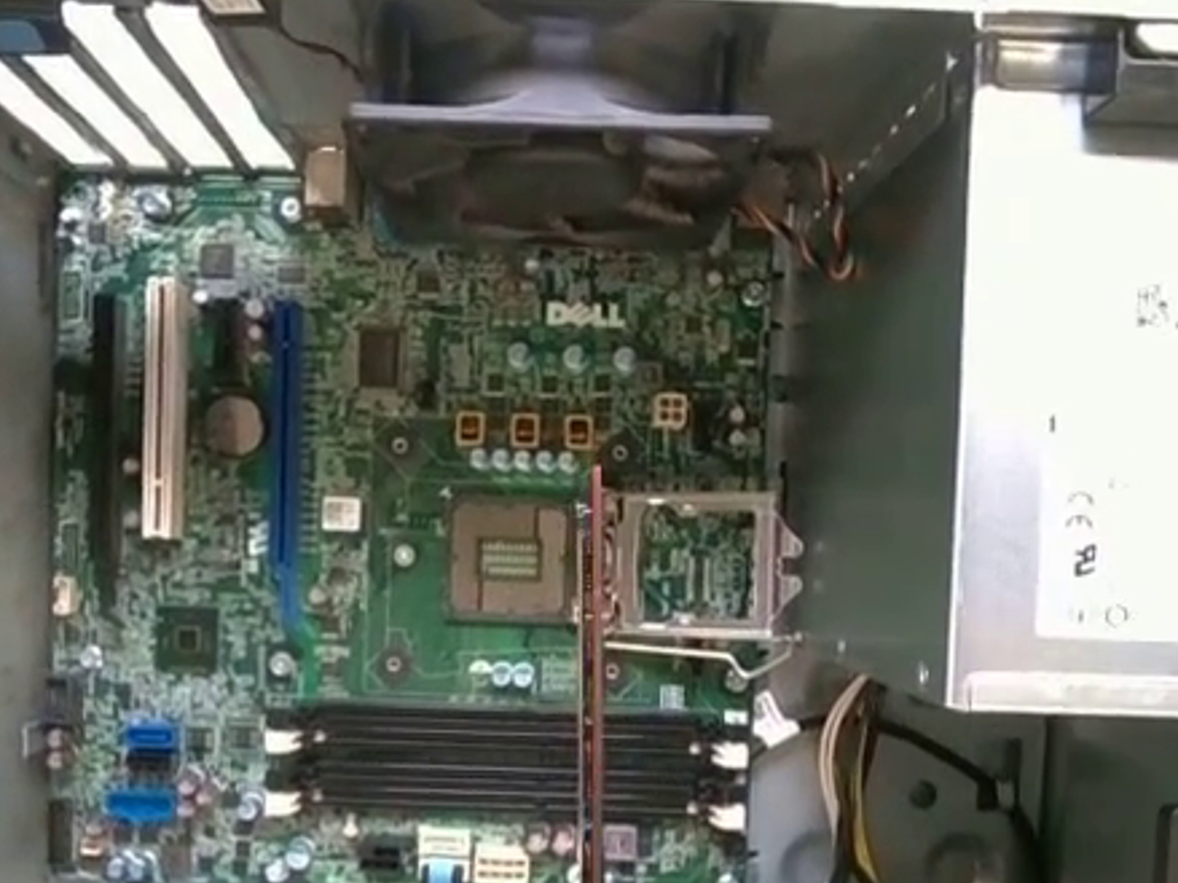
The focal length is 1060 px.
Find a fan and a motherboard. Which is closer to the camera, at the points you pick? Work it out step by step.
Fan: pixel (554, 122), depth ≈ 21.9 cm
Motherboard: pixel (334, 436), depth ≈ 36.3 cm
Compare the depths: 21.9 < 36.3
Answer: fan
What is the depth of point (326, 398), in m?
0.362
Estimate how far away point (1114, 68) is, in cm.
20.6
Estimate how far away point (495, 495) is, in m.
0.361
